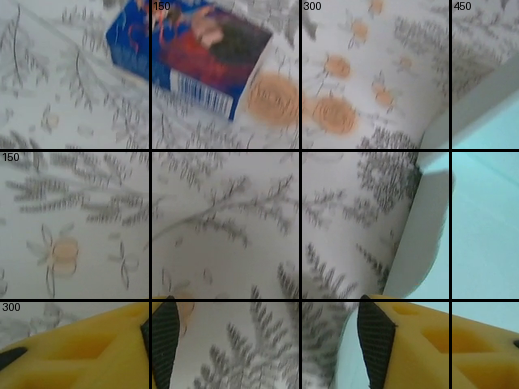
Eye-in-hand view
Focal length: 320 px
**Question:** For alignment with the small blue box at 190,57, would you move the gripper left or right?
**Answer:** Left.

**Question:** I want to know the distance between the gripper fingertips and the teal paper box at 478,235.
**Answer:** About 172 mm.

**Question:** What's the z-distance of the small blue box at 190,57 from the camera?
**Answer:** About 159 mm.

